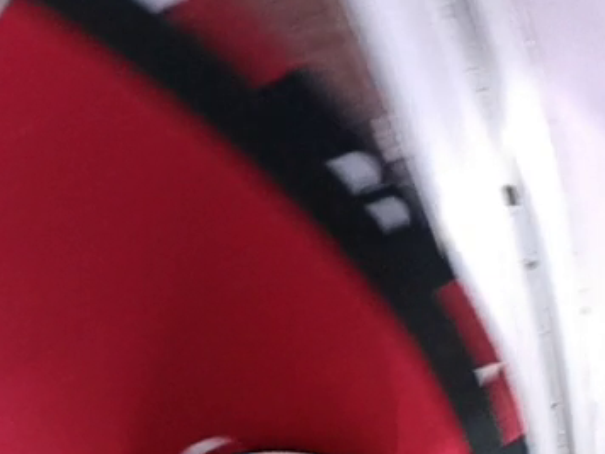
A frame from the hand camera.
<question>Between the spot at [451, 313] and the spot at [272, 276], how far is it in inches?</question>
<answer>1.3 in.</answer>
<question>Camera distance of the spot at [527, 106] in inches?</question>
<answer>5.7 in.</answer>
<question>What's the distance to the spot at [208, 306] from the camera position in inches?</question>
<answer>3.2 in.</answer>
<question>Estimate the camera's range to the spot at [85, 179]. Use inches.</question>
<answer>2.8 in.</answer>
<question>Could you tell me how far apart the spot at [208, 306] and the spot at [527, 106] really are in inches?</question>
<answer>4.2 in.</answer>
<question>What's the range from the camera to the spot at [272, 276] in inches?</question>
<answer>3.2 in.</answer>
